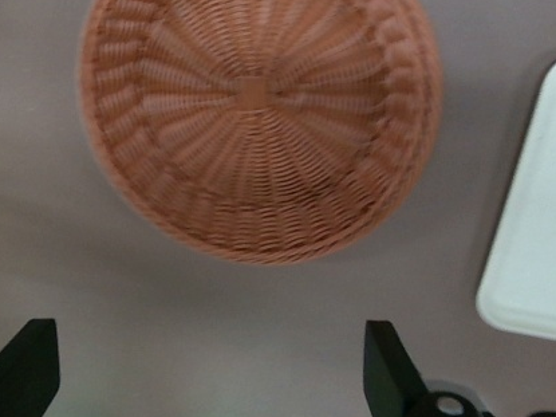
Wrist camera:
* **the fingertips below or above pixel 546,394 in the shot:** Above.
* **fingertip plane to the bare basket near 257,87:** 30.3 cm.
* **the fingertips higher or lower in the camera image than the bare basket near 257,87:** Lower.
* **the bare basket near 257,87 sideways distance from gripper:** 1.7 cm right.
